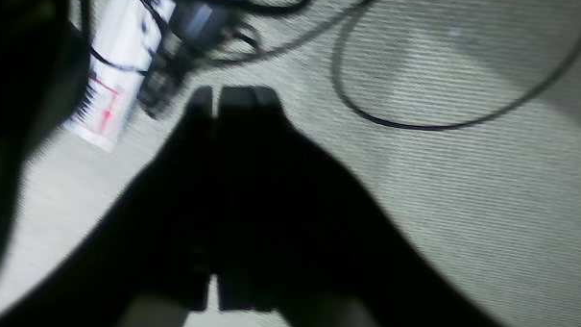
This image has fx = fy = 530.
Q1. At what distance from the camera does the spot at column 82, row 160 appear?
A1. 72.5 cm

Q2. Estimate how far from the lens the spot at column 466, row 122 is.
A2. 62.6 cm

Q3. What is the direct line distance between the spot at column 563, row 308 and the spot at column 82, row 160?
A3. 72.6 cm

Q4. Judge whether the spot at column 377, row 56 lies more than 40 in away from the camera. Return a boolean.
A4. False

